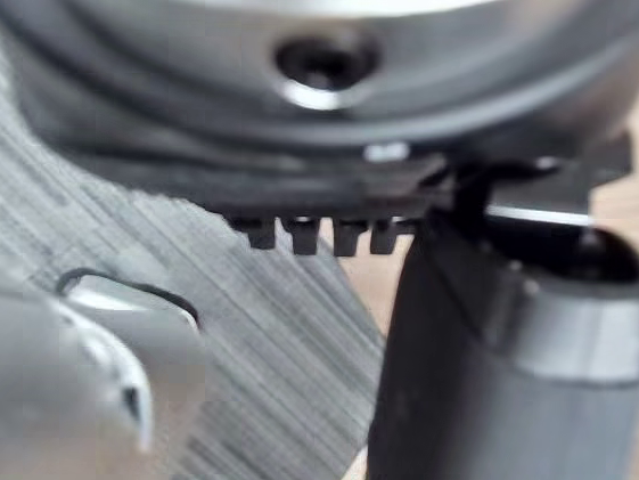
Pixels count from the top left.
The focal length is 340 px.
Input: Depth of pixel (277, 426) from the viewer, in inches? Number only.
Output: 23.2
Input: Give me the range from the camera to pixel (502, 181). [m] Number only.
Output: 0.048
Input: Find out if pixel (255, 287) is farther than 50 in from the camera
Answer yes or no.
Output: no
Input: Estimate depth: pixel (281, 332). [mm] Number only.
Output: 605
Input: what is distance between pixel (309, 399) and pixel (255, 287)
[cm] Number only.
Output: 23.2
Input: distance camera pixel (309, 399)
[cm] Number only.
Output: 61.4
